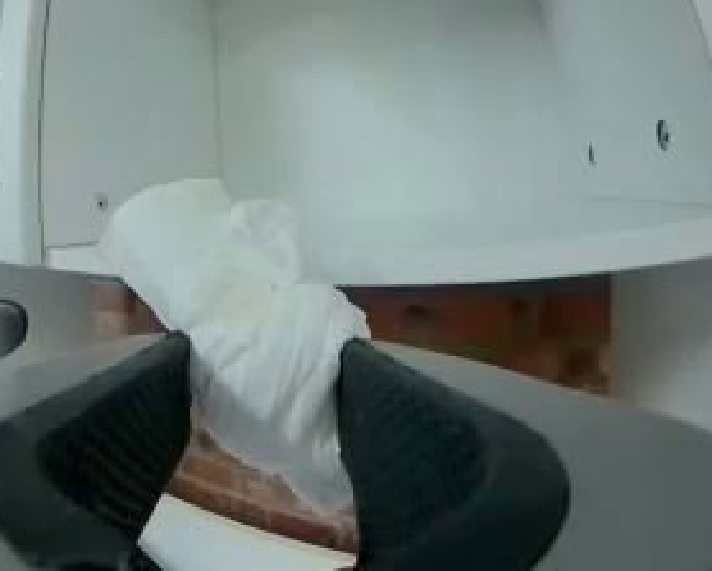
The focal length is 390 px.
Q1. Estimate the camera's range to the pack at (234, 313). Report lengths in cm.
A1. 11.1cm.

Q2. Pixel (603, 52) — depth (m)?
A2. 0.208m.

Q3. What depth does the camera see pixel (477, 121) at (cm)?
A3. 34.9cm.

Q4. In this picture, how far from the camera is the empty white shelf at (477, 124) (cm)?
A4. 34.9cm.

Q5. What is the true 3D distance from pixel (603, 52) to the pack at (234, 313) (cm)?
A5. 26.7cm.

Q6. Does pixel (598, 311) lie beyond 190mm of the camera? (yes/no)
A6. Yes.

